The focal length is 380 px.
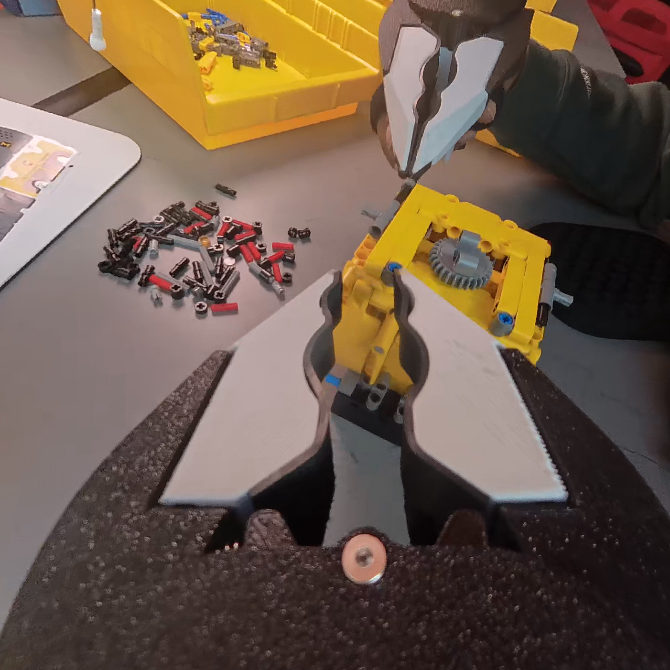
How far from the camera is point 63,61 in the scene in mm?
395

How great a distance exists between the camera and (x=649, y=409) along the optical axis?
0.853 ft

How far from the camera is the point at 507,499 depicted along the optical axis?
0.062 m

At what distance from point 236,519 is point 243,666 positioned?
0.022 metres

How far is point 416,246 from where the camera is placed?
0.160 metres

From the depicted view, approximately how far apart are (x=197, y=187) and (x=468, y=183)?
268mm

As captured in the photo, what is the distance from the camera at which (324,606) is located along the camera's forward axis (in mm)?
50

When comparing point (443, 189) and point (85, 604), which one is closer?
point (85, 604)

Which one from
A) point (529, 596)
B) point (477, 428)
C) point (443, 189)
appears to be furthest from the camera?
point (443, 189)

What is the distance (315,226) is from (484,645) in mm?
302

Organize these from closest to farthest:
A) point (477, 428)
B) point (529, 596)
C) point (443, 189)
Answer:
point (529, 596) → point (477, 428) → point (443, 189)

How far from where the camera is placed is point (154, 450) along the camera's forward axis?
0.250 ft

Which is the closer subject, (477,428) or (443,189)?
(477,428)

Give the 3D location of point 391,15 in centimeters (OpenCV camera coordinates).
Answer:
(3.7, -20.2, 22.8)

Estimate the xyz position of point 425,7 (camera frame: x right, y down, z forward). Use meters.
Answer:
(0.057, -0.201, 0.219)

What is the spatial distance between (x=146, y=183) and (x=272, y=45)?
0.299m

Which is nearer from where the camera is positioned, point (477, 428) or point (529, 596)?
point (529, 596)

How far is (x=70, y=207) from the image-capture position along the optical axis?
28.4 centimetres

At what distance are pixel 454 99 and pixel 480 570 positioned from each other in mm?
226

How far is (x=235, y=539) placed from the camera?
6.6 cm

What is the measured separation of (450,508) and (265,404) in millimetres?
42

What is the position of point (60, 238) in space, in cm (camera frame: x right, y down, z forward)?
(-17.7, -6.5, 27.2)

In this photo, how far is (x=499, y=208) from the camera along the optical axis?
1.233 ft
